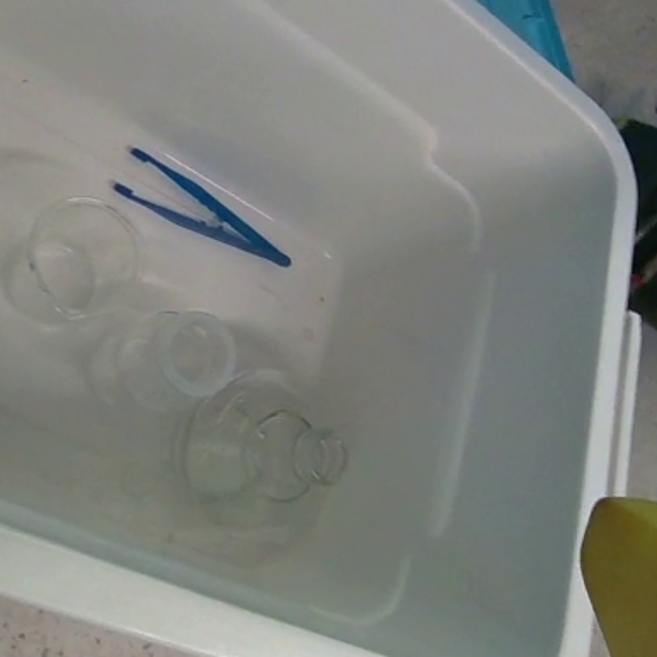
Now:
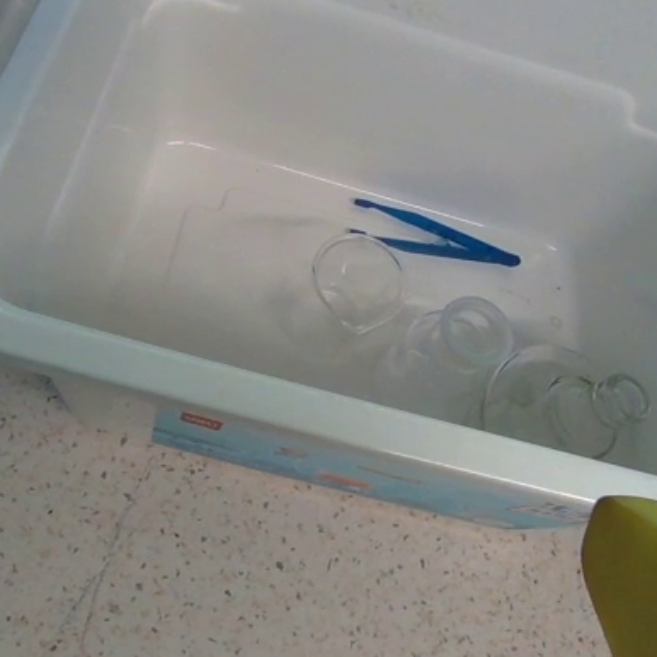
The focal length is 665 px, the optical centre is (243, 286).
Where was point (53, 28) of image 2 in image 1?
out of view
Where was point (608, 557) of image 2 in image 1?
on the gripper
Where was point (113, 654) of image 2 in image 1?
out of view
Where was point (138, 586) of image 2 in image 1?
out of view
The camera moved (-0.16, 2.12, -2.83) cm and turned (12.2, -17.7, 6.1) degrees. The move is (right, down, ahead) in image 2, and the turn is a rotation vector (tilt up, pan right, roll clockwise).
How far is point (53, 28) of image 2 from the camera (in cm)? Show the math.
In image 1: out of view, so can't triangulate
Depth ≈ 21.7 cm
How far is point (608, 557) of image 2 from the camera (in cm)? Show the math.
In image 1: it moves with the camera, so can't triangulate
Depth ≈ 8.8 cm
